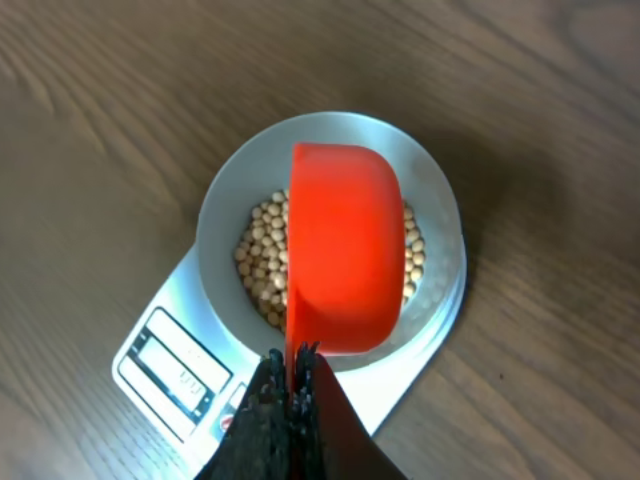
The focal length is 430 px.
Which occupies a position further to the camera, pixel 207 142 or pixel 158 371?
pixel 207 142

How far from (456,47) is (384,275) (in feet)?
0.80

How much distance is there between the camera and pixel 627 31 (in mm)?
272

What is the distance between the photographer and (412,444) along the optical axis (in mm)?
247

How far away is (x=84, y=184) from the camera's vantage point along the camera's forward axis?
0.33 metres

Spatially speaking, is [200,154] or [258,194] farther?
[200,154]

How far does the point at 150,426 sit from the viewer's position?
27.7 centimetres

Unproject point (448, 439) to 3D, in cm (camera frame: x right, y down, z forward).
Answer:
(7.0, 11.0, 24.5)

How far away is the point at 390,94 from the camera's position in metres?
0.29

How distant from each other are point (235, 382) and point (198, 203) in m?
0.13

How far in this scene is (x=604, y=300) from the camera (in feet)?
0.81

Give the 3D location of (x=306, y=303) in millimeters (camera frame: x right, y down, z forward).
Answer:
(-3, 14, 98)

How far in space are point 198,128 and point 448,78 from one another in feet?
0.58

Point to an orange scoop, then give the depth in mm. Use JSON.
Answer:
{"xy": [347, 247], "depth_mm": 100}

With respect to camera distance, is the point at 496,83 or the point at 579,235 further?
the point at 496,83

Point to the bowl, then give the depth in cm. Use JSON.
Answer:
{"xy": [443, 194], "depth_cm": 19.0}

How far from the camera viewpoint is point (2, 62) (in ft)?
1.22

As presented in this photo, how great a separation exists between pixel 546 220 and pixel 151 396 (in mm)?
259

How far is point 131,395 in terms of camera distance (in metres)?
0.27
